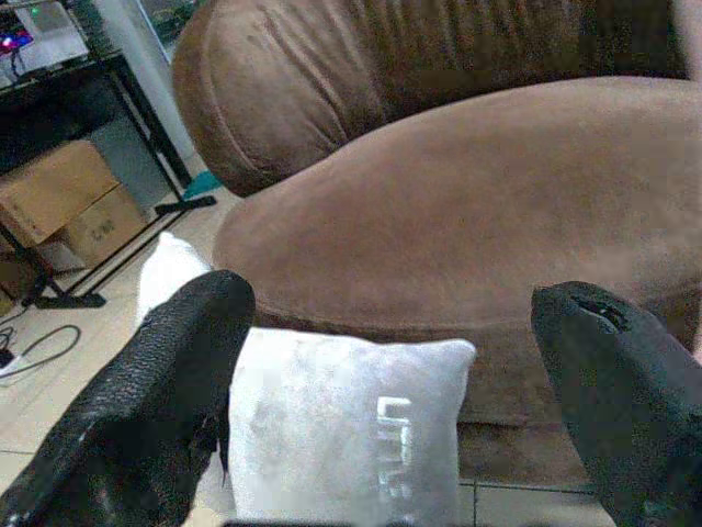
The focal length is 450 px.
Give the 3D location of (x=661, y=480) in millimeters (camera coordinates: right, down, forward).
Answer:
(43, 30, 62)

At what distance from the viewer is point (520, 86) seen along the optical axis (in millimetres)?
731

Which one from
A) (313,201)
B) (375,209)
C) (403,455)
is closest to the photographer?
(403,455)

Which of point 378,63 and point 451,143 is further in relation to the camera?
point 378,63

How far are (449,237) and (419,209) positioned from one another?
0.054 metres

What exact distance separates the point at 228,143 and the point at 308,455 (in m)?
0.490

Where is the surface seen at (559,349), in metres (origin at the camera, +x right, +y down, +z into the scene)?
(0.041, 0.017, 0.091)

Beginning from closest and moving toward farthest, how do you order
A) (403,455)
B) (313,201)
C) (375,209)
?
(403,455) < (375,209) < (313,201)

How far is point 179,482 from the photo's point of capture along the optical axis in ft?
0.228

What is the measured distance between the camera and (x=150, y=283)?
1.881 ft

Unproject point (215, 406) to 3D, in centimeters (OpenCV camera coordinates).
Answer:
(-2.5, 2.6, 8.1)

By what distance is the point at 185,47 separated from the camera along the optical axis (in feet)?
2.221

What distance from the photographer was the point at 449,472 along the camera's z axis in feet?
1.212

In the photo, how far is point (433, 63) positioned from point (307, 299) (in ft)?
1.659

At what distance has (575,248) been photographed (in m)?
0.359

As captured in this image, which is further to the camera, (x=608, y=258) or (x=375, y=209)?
(x=375, y=209)

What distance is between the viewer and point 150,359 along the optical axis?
65 millimetres

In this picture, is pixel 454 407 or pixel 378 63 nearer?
pixel 454 407

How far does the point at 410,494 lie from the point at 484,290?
172 mm

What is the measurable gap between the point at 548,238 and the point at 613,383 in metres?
0.324

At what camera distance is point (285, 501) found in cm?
37.3

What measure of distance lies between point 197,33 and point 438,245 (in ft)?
1.738

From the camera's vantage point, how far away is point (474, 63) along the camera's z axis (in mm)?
734
